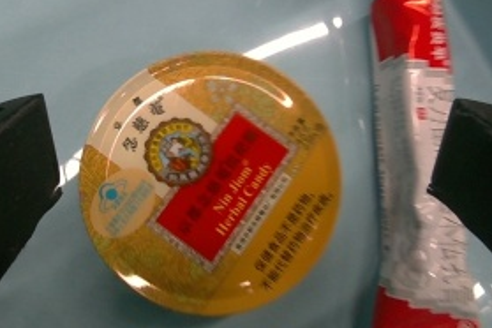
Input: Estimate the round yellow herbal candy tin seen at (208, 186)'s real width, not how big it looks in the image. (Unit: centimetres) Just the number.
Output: 7
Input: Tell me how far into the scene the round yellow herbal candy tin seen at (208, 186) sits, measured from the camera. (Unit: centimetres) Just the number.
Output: 10
